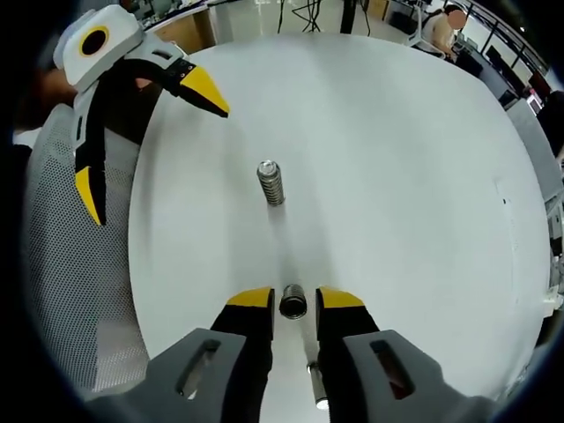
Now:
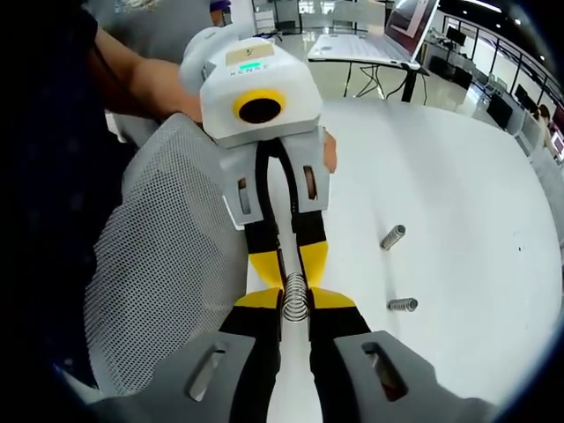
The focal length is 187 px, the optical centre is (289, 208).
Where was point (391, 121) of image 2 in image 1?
[312, 49]
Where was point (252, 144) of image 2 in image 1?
moved
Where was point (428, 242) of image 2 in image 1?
[357, 187]
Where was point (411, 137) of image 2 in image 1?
[336, 61]
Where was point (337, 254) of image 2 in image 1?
[206, 216]
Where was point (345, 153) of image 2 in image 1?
[237, 89]
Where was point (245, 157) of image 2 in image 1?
moved
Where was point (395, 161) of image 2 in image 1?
[306, 86]
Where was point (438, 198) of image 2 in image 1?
[374, 125]
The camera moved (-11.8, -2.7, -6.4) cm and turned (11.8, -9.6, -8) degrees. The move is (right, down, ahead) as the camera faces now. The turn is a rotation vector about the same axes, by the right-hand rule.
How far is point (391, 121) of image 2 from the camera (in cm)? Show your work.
Match in image 1: (312, 49)
Lens distortion: too large to triangulate
Estimated depth ≈ 37.2 cm
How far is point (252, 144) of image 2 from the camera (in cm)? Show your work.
Match in image 1: it moved, so can't triangulate
Estimated depth ≈ 13.1 cm
